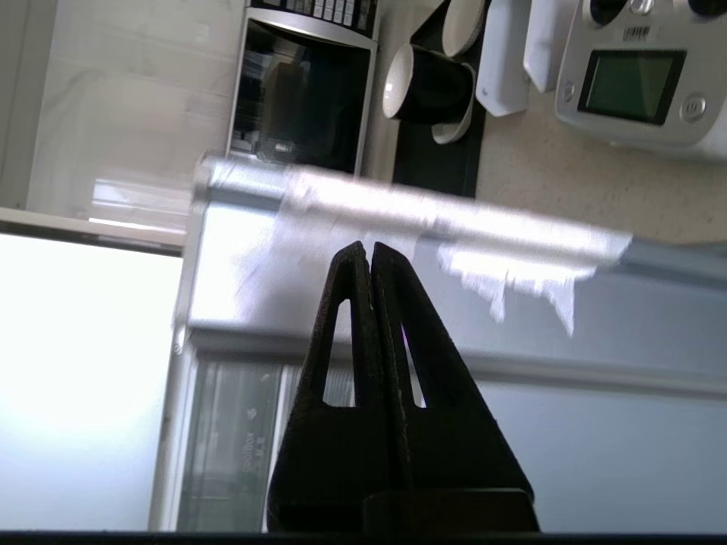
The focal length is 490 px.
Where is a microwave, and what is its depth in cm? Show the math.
Position in the image: (307, 61)
Endpoints: (238, 70), (371, 88)
Apparent span = √((371 − 238)² + (88 − 70)²) = 134 px
True span ≈ 27.9 cm
Distance from the camera = focal length × true span / apparent span = 490 × 27.9 / 134 = 102.0 cm
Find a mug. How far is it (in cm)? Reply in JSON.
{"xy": [428, 88], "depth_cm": 62.0}
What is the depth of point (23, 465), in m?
0.628
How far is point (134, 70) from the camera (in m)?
1.366
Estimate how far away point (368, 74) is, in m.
1.029
